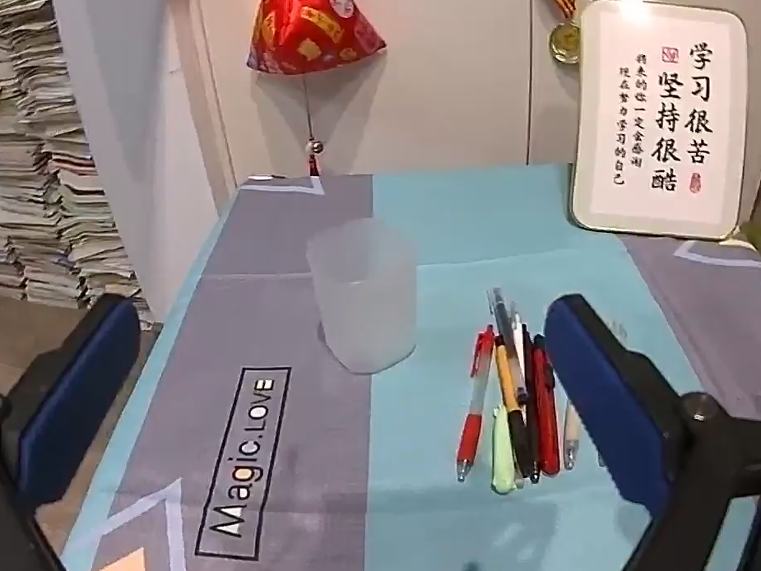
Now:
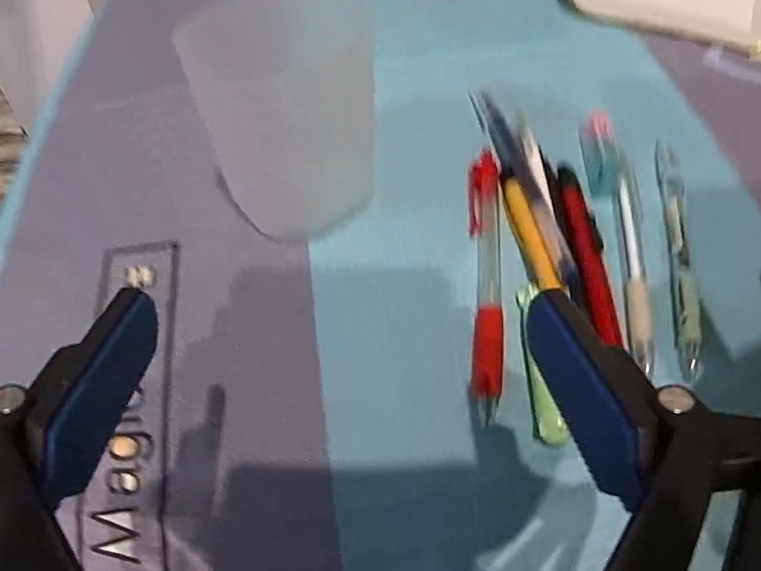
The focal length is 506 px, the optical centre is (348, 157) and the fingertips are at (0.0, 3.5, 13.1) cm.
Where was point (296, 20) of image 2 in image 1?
[372, 252]
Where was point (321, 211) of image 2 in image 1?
[381, 357]
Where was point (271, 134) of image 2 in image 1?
[354, 314]
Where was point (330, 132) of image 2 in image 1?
[387, 314]
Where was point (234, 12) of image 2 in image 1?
[340, 238]
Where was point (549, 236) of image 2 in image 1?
[517, 379]
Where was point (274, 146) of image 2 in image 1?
[355, 320]
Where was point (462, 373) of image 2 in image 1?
[452, 449]
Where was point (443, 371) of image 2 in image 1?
[441, 448]
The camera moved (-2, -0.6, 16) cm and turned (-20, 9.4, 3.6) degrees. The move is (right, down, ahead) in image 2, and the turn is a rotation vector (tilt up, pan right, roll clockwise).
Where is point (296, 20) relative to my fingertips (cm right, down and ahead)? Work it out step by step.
In image 1: (372, 252)
Lens distortion: too large to triangulate
Estimated depth ≈ 21.1 cm
Right of the camera ≈ -2.3 cm
Down from the camera ≈ -5.9 cm
From the fingertips = (right, down, depth) - fingertips = (-2.3, -5.9, 21.1) - (0.0, 3.5, 13.1) = (-2.3, -9.4, 8.0) cm
Between the fingers? no
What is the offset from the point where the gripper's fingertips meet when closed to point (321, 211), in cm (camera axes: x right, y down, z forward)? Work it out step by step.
In image 1: (381, 357)
Lens distortion: too large to triangulate
Estimated depth ≈ 22.2 cm
Right of the camera = (x - centre x) × depth / focal length = (321 - 348) × 22.2 / 506 = -1.2 cm
Down from the camera = (y - centre y) × depth / focal length = (211 - 157) × 22.2 / 506 = 2.4 cm
From the fingertips = (right, down, depth) - fingertips = (-1.2, 2.4, 22.2) - (0.0, 3.5, 13.1) = (-1.2, -1.1, 9.1) cm
Between the fingers? no
